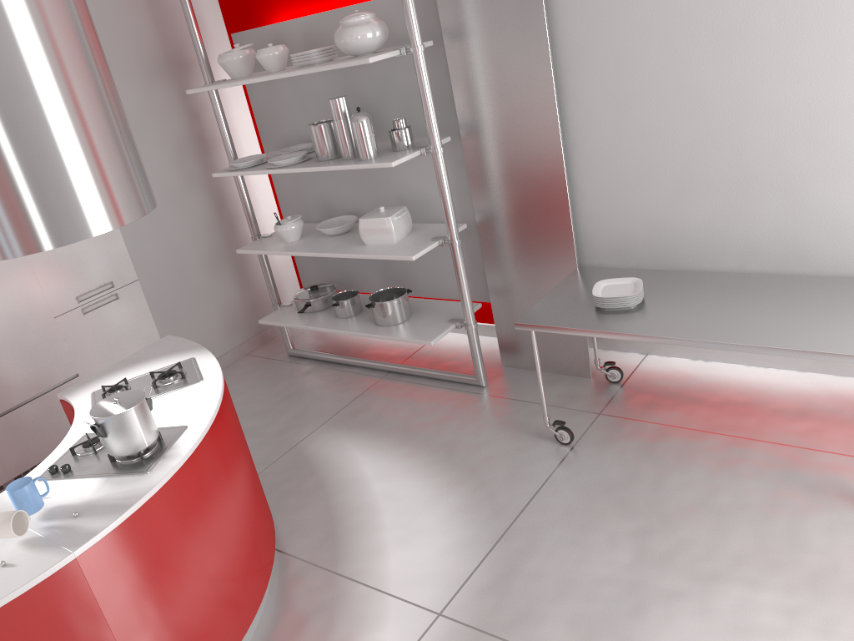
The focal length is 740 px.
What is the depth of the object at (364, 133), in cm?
392.6
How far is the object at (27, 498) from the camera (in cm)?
237.8
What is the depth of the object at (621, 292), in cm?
345.7
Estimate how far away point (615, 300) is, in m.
3.455
